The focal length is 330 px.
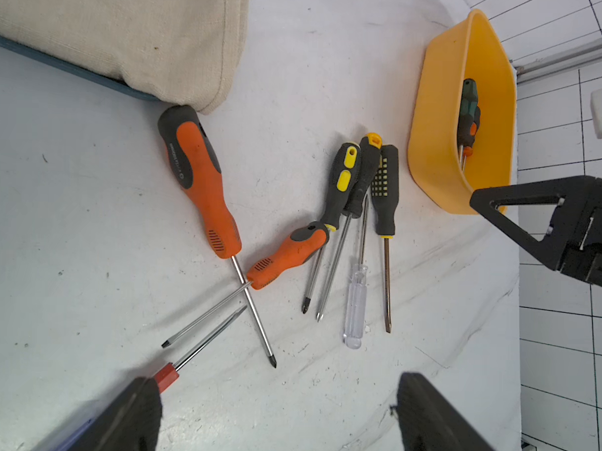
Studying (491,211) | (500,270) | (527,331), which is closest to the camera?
(491,211)

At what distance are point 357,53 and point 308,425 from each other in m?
0.35

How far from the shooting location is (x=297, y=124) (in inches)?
11.93

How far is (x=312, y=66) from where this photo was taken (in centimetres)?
31.9

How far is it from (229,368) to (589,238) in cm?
26.0

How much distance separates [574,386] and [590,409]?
35mm

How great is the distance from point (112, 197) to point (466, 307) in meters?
0.52

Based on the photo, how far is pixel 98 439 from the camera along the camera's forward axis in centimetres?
6.4

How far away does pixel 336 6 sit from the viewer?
1.133 ft

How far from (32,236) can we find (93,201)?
35mm

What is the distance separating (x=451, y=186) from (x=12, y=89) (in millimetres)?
417

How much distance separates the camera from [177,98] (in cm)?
19.5

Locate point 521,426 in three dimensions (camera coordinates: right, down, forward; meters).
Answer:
(0.399, 0.343, 0.687)

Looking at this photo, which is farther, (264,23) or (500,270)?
(500,270)

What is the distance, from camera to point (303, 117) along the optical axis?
30.8 cm

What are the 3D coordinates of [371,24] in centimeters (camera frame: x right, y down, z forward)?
(8.2, -22.5, 39.0)

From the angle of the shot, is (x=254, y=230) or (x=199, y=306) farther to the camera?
(x=254, y=230)

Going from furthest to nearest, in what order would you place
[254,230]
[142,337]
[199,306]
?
[254,230] → [199,306] → [142,337]

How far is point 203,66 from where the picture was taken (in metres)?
0.20

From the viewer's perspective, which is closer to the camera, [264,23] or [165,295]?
[165,295]

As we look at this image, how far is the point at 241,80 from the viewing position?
25.9cm

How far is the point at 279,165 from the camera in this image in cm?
28.7

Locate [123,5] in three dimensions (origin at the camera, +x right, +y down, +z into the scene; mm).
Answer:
(-106, -124, 179)
